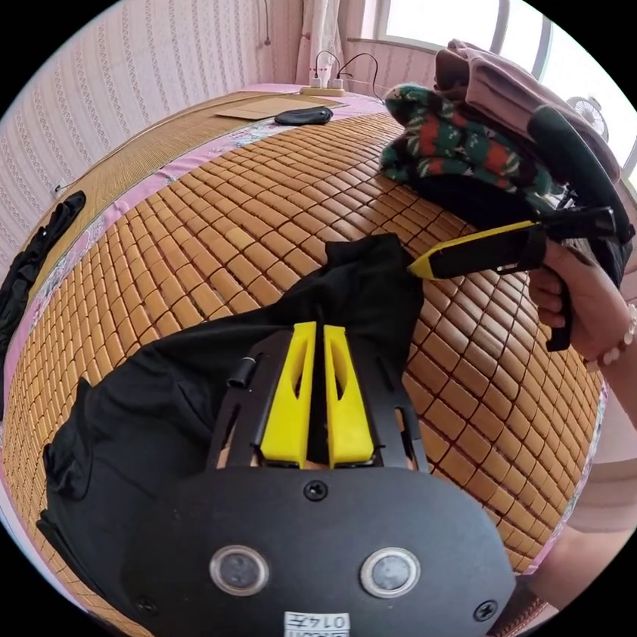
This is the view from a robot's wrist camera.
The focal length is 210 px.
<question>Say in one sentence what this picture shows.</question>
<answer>Two black and yellow grippers, one of them held in a person's hand, are at a black garment spread on a tan tiled mat, with a pile of folded clothes nearby.</answer>
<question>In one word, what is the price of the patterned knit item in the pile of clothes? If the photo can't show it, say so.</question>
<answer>Unknown</answer>
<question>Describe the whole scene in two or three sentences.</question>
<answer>A black garment lies on a surface covered with a mat of small tan tiles, with a black and yellow gripper in front of it and a hand holding a second one at the right. A pile of folded clothes, including a green, red and white patterned one, sits near a bright window. Behind are patterned pinkish walls and a power strip with cords plugged in.</answer>
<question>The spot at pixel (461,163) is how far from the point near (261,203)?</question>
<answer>0.402m.</answer>
